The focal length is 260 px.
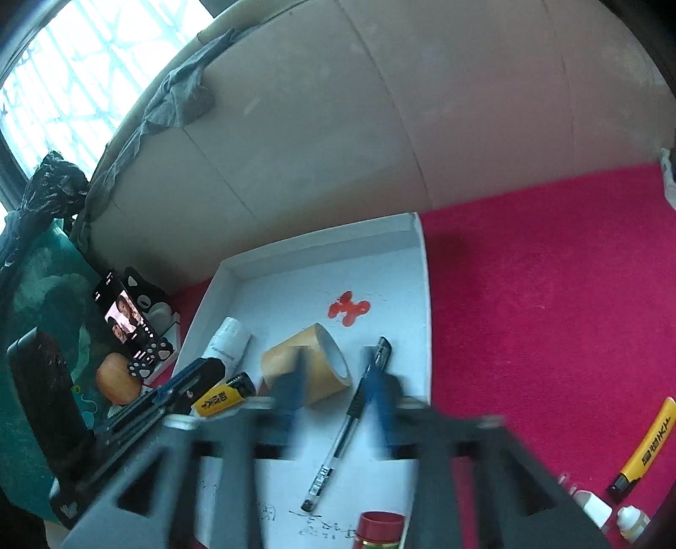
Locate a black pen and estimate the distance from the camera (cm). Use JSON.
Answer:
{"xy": [347, 426], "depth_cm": 16.6}

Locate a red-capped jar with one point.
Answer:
[377,528]

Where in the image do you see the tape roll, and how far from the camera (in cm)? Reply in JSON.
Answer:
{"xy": [322, 365], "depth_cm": 16.4}

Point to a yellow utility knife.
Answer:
[645, 447]

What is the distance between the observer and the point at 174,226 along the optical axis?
1.030 feet

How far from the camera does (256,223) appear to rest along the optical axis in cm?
30.9

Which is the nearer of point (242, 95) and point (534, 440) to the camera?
point (534, 440)

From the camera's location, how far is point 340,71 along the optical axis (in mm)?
169

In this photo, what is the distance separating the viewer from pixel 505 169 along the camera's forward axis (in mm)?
218

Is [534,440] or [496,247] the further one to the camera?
[496,247]

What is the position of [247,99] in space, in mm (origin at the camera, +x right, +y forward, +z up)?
(-83, 189, 174)

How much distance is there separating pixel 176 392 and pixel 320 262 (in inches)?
7.83

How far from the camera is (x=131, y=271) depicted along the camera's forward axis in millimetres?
306

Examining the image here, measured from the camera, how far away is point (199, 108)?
178 millimetres

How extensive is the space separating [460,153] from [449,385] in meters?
0.214

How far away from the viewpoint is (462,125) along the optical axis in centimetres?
19.3

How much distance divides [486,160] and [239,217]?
29.5 centimetres

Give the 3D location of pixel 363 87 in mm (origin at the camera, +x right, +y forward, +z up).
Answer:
(24, 179, 172)

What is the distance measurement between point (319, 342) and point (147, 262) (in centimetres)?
39.6

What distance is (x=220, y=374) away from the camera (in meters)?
0.166

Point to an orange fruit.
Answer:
(116,380)

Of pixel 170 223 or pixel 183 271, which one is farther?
pixel 183 271
